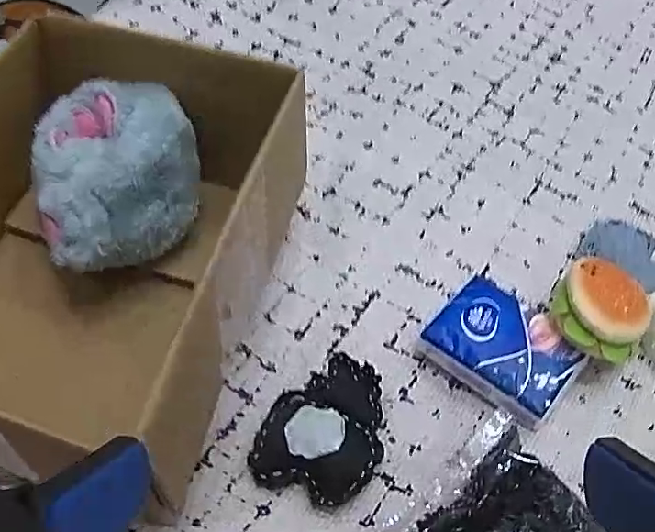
the spot at pixel <559, 448> z-depth	11.6 inches
farther from camera (the spot at pixel <328, 201> vs the spot at pixel <225, 292>)	the spot at pixel <328, 201>
the spot at pixel <612, 343> distance from the spot at pixel <603, 314>	0.6 inches
depth reading for the spot at pixel <612, 343>	11.5 inches
camera range to the spot at pixel <98, 380>	11.8 inches
the spot at pixel <603, 314> depth estimate	11.5 inches
